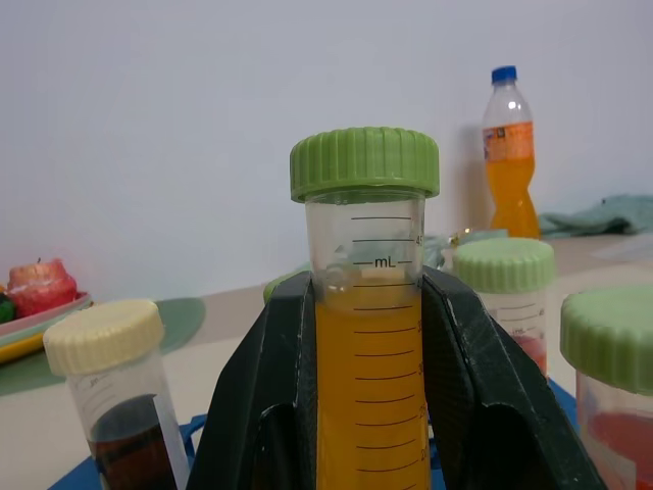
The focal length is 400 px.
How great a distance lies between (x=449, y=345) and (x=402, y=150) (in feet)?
0.125

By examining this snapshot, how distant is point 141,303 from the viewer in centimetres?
14.4

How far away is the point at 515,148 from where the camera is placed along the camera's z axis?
0.516 metres

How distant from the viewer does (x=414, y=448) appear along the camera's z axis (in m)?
0.093

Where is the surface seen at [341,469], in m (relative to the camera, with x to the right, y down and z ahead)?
(0.003, 0.052, 0.093)

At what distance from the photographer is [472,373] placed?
0.061 metres

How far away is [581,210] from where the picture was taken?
629 millimetres

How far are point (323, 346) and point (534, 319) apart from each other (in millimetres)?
84

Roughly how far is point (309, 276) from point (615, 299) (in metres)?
0.074

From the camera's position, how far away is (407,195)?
0.086 metres

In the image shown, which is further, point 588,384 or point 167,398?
point 167,398

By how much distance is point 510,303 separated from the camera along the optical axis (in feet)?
0.443

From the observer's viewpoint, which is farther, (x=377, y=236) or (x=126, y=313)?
(x=126, y=313)

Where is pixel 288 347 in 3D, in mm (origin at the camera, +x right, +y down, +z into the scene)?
(-6, 17, 68)

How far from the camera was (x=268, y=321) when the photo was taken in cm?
7.6

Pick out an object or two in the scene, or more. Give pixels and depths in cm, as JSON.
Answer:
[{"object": "yellow-orange tube", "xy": [370, 307], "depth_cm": 8.7}]

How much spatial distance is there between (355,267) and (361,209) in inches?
0.50

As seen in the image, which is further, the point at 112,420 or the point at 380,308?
the point at 112,420
